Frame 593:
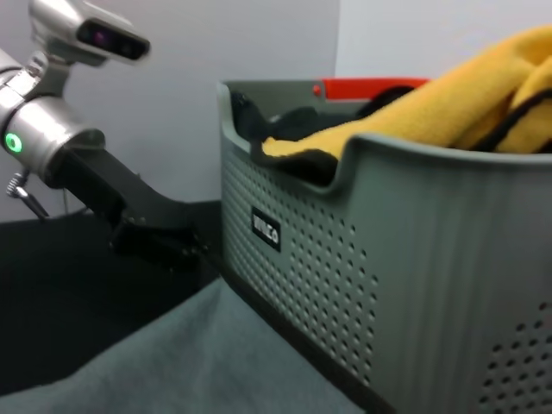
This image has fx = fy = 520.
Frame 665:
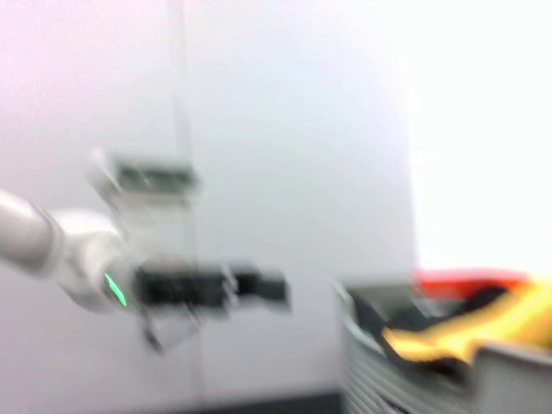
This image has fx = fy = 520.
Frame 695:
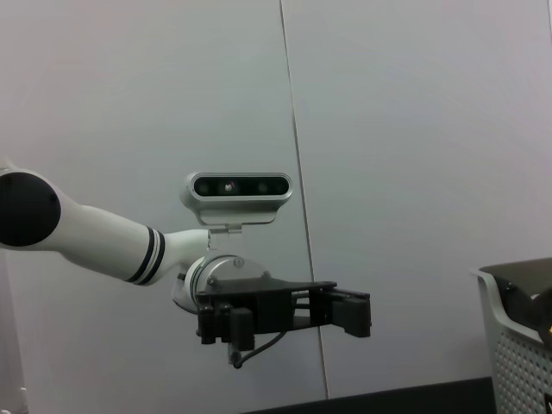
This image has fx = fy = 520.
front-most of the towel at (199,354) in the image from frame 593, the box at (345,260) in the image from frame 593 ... The box
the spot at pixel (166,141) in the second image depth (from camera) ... 78.0 centimetres
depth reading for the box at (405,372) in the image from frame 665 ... 45.6 centimetres
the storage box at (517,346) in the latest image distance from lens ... 44.2 centimetres
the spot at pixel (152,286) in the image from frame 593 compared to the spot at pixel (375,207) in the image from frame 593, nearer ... The spot at pixel (375,207) in the image from frame 593
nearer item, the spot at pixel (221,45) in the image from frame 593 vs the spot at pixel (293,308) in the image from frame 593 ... The spot at pixel (293,308) in the image from frame 593
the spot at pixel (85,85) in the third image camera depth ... 71.5 centimetres
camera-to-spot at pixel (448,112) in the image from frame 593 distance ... 29.2 centimetres
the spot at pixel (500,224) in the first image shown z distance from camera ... 22.1 centimetres
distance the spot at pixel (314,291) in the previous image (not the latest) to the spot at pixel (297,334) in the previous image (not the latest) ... 7.2 centimetres
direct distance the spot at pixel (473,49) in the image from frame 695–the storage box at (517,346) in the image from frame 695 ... 47.9 centimetres
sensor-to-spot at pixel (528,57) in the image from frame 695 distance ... 77.0 centimetres
